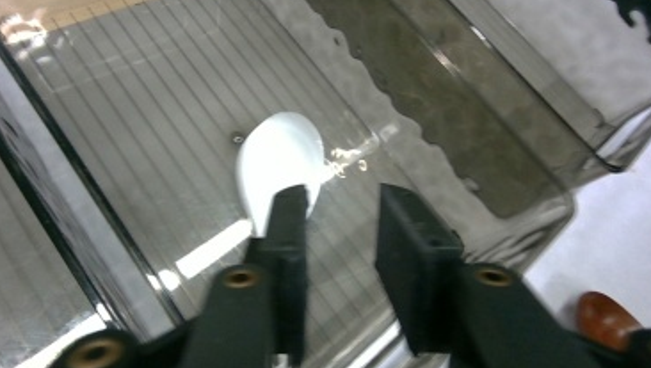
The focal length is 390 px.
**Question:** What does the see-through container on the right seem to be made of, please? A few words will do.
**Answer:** Clear plastic

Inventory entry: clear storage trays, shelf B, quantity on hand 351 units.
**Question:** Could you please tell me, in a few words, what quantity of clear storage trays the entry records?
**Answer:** 351 units

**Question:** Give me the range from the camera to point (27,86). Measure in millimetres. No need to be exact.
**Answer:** Looks like 193 millimeters.

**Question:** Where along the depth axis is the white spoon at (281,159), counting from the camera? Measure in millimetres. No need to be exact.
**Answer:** Depth: 203 millimeters.

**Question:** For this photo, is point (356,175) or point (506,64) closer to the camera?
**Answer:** It's point (506,64).

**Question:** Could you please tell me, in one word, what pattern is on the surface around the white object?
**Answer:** Lines

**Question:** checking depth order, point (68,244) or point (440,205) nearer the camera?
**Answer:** Point (68,244), it seems.

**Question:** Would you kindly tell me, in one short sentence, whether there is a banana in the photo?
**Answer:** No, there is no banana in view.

